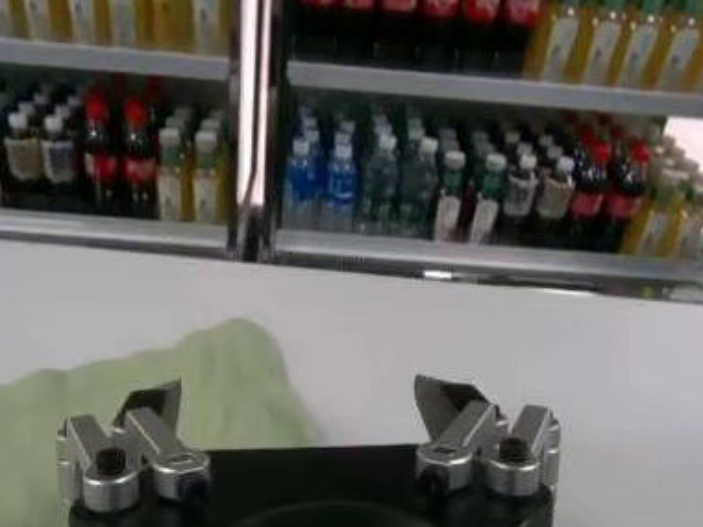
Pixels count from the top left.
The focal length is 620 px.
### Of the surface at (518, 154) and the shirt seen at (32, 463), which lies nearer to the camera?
shirt seen at (32, 463)

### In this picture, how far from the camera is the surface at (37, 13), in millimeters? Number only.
1049

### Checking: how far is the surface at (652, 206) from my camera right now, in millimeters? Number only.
1251

